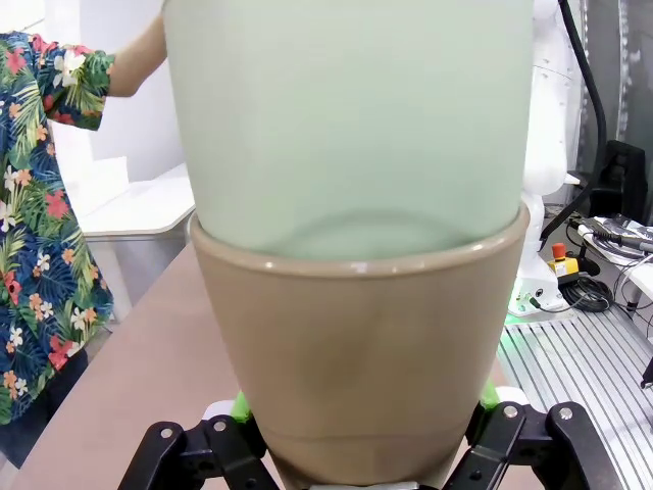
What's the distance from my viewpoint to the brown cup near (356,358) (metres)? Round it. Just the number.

0.07

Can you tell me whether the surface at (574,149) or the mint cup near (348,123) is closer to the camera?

mint cup near (348,123)

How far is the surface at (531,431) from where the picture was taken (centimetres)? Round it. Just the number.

8

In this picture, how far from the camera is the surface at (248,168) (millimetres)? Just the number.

62

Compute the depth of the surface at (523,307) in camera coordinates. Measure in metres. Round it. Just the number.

0.76

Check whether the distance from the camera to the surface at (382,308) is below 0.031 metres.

no

